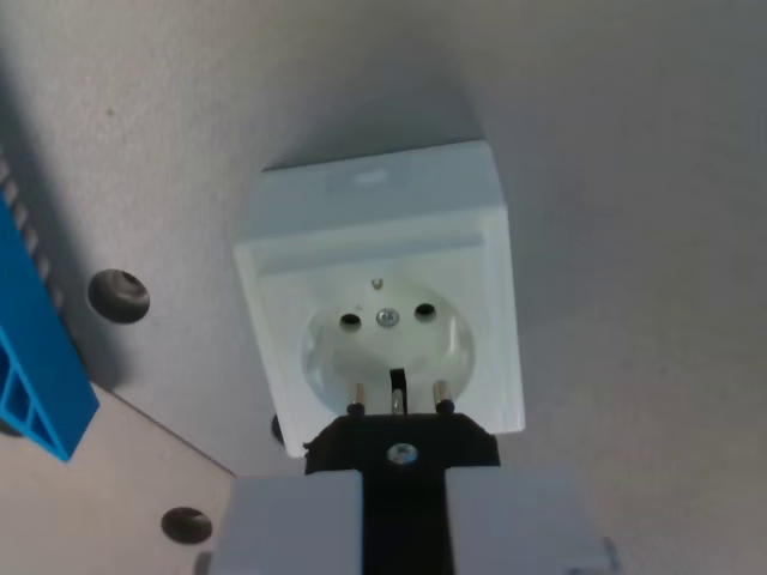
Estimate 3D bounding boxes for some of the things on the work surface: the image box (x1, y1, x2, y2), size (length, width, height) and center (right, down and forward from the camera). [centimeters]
white power socket: [235, 143, 524, 456], [5.9, 5.8, 5.1], [0.1, 0.0, 18.7] cm

